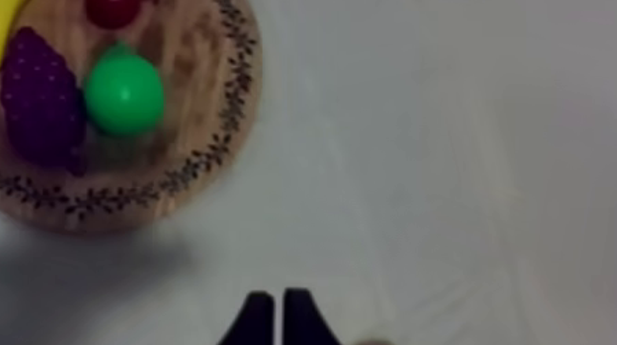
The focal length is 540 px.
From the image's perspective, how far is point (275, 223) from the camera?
0.475 meters

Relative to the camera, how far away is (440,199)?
1.872 feet

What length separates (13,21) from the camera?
36.6 cm

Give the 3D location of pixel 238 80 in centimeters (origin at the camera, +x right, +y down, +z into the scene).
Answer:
(-6.2, -8.2, 46.7)

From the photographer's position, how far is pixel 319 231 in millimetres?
495

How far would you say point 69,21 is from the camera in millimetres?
409

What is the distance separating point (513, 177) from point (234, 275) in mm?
357

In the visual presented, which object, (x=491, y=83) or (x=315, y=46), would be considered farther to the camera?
(x=491, y=83)

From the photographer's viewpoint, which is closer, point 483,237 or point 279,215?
point 279,215

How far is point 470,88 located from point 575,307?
0.294 m

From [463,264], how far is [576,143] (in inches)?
7.35

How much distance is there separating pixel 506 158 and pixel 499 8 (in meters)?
0.177

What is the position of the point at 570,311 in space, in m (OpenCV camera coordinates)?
(0.320, 0.167, 0.578)

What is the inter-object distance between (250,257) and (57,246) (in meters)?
0.166

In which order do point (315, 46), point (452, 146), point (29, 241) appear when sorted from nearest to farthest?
point (29, 241) < point (315, 46) < point (452, 146)

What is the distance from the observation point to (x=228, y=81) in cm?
46.4

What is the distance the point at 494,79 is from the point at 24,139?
0.499 metres

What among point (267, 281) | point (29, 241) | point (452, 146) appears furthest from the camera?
point (452, 146)

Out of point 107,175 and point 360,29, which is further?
point 360,29

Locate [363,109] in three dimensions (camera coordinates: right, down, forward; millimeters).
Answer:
(56, -64, 538)

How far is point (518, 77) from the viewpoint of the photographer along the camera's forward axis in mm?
568

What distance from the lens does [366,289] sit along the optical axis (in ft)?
1.676

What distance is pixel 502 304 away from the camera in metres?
0.598
